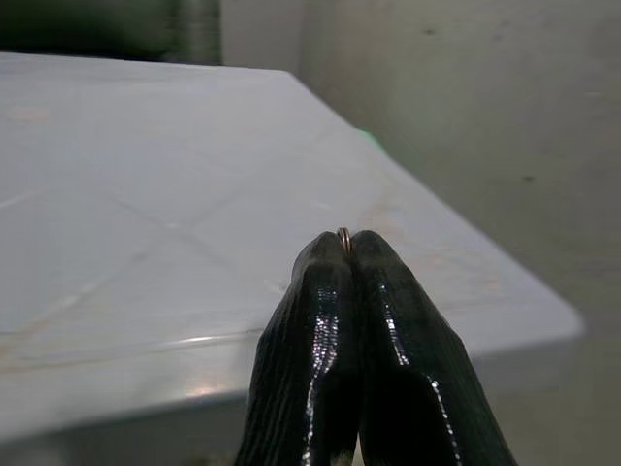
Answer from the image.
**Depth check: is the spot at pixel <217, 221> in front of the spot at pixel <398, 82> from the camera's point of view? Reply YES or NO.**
YES

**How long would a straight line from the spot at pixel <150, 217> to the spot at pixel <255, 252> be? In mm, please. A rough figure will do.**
83mm

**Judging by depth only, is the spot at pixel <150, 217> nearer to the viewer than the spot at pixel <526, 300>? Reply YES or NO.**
NO

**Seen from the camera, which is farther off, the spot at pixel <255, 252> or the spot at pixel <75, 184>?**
the spot at pixel <75, 184>

